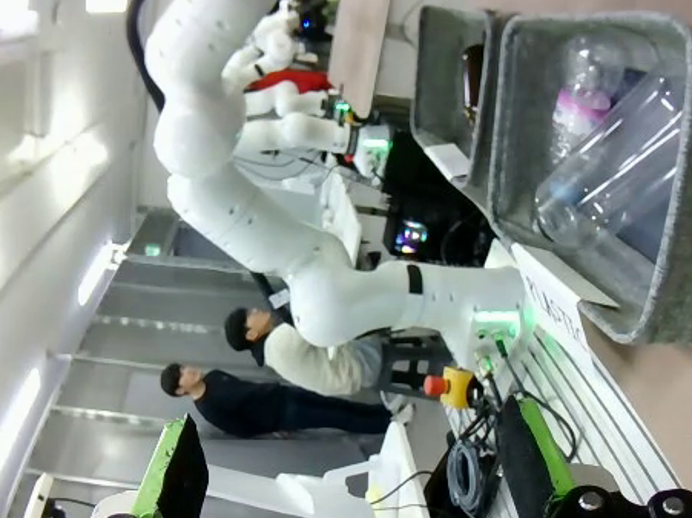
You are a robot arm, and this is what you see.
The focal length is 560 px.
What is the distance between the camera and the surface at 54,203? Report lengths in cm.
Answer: 322.1 cm
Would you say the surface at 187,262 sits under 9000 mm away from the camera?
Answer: Yep
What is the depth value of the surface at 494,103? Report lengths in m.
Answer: 0.612 m
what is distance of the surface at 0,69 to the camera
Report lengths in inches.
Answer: 90.7 in
